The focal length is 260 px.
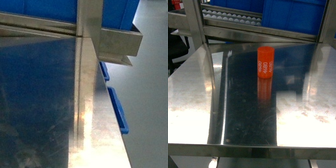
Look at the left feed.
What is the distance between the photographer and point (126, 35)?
789mm

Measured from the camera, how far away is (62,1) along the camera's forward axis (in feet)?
2.494

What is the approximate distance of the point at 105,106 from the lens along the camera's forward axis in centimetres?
42.4

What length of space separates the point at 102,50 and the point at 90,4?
0.545ft

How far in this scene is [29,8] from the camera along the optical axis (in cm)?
76.9

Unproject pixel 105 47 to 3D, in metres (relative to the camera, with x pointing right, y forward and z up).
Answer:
(0.062, 0.796, 0.108)

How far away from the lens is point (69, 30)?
757 mm

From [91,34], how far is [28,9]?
21.2cm

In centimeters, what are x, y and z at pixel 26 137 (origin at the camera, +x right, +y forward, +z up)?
(-7.7, 34.1, -7.3)

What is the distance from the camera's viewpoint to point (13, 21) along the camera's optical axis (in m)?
0.735

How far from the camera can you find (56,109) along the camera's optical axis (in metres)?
0.407

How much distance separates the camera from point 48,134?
0.351m

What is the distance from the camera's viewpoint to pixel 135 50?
0.814 metres

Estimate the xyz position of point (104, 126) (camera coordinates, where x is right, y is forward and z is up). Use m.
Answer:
(0.028, 0.375, -0.061)

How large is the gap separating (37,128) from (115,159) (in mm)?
116

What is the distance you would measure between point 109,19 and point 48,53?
0.852 ft
